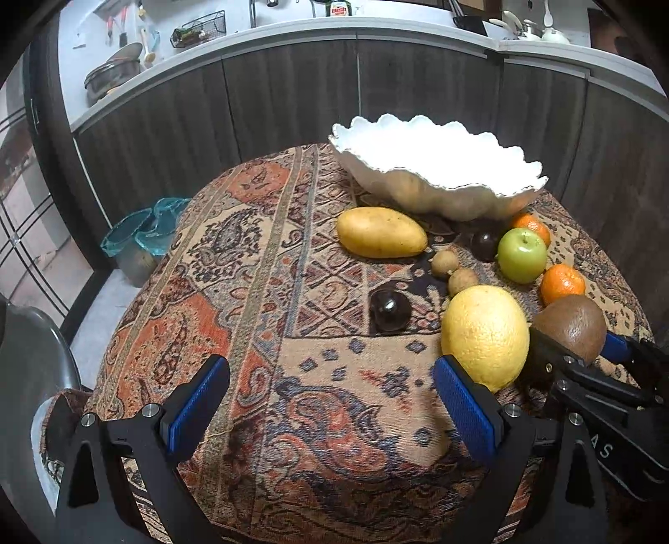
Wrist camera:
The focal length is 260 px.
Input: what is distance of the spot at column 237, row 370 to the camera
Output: 14.9 centimeters
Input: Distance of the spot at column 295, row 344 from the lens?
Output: 16.2 centimeters
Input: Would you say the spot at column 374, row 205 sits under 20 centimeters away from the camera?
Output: no
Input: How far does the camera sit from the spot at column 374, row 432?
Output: 12.0 centimeters
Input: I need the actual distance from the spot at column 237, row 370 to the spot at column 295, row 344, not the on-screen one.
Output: 4.2 centimeters
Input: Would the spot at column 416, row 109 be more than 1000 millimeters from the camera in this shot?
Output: no
